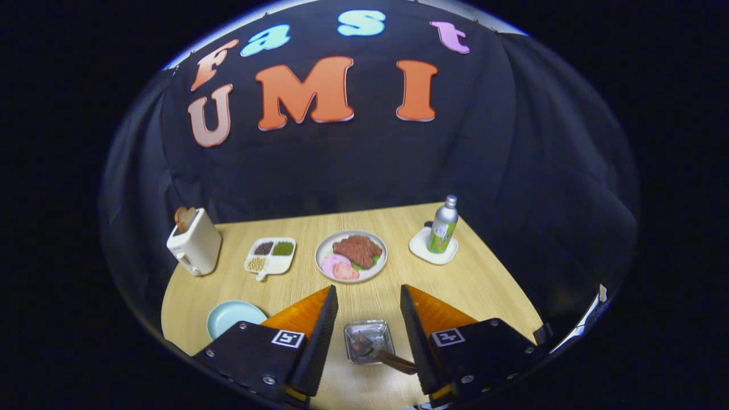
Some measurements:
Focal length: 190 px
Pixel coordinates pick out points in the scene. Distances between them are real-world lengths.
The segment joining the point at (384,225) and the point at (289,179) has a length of 44.1 centimetres.
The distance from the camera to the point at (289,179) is 70.9 centimetres.
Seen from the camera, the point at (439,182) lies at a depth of 76.2 centimetres.
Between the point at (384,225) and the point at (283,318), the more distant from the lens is the point at (384,225).
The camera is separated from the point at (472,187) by 78.1 centimetres.
